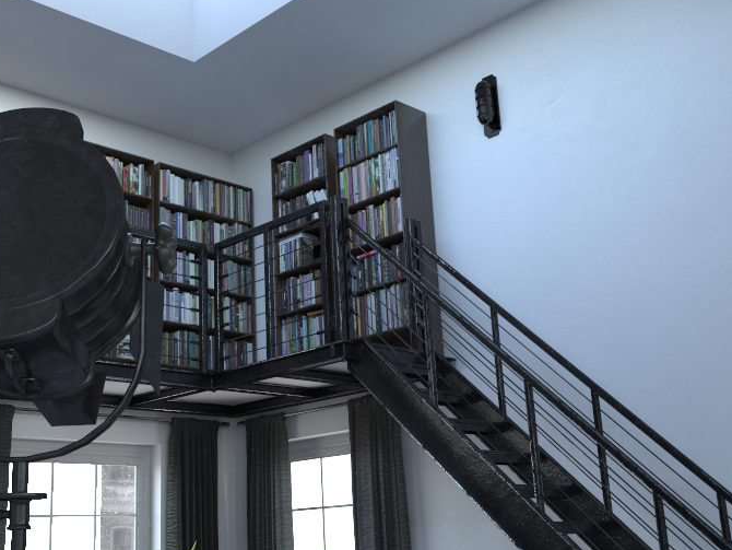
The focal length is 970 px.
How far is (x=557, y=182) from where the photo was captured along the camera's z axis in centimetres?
549

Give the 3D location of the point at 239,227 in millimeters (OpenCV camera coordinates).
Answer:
(-949, -353, 7231)

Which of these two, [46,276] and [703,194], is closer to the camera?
[46,276]

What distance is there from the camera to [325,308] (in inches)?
208

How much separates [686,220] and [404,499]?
230 cm

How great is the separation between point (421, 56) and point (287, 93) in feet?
3.27

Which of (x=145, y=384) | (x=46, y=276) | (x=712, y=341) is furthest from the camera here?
(x=145, y=384)

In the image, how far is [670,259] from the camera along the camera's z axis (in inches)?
195

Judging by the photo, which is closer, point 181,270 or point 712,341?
point 712,341

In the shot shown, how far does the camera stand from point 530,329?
5.45m

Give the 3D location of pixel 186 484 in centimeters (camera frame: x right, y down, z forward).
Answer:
(-122, 143, 653)

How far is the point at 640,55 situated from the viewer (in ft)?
17.2

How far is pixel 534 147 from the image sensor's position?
18.5ft

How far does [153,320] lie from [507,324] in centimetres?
409

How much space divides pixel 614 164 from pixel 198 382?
271 centimetres

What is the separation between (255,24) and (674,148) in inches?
99.7

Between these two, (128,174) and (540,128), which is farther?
(128,174)

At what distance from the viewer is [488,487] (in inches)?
175

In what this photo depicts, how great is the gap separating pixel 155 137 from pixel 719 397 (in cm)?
441

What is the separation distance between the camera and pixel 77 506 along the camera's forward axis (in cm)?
620

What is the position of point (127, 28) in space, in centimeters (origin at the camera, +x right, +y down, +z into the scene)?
(-146, -151, 588)

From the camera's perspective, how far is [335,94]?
267 inches

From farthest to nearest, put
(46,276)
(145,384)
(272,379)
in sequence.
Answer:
(272,379), (145,384), (46,276)
